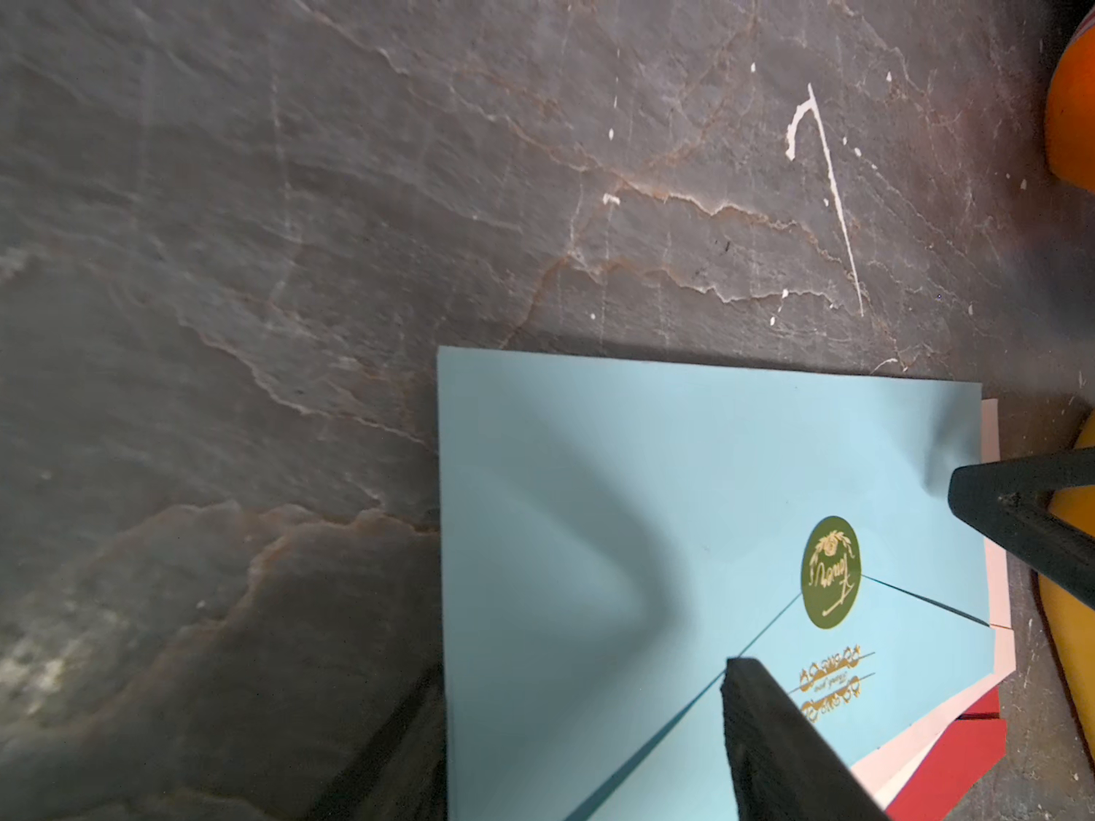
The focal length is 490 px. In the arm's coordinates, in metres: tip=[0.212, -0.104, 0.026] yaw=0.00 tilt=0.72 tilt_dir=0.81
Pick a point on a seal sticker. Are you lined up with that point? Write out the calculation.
Seal sticker: at (831, 572)
Where the gripper would land if lowered straight down: (562, 669)
Offset right in the image ~ 0.091 m
Offset up in the image ~ 0.007 m
Image right, in the arm's axes = (cos(yaw), sin(yaw)) = (cos(0.00), sin(0.00)) = (1.000, 0.000)
Image up, in the arm's axes = (-sin(yaw), cos(yaw)) = (0.000, 1.000)
Move = offset right * image right + offset up * image up = 0.091 * (1.000, 0.000) + 0.007 * (0.000, 1.000) = (0.091, 0.007) m
Goal = tip + move = (0.212, -0.104) + (0.091, 0.007) = (0.303, -0.097) m
Length of the move = sqrt(0.091**2 + 0.007**2) = 0.091 m
Lined up (within 0.02 m)? 0.091 >= 0.02, so no
